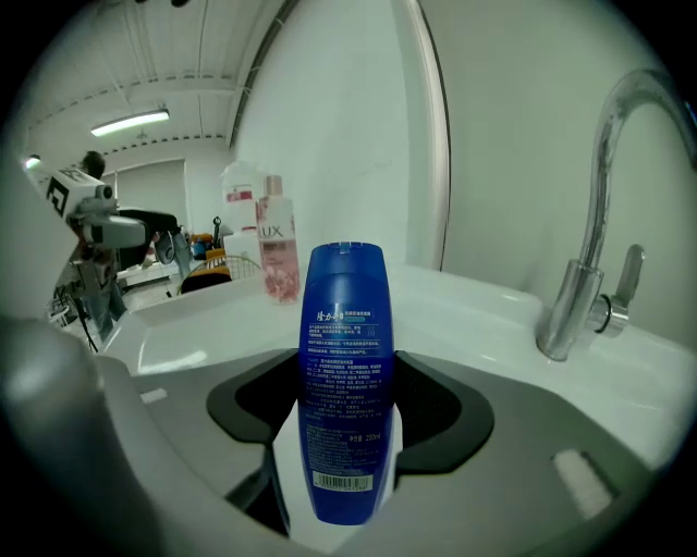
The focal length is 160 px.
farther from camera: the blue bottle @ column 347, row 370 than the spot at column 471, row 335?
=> no
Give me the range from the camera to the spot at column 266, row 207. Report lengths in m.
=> 0.227
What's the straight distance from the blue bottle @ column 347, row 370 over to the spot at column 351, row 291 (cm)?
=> 4.8
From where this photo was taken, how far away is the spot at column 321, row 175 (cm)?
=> 45.0
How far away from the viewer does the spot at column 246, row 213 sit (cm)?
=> 96.7
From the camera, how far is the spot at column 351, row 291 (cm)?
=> 10.2
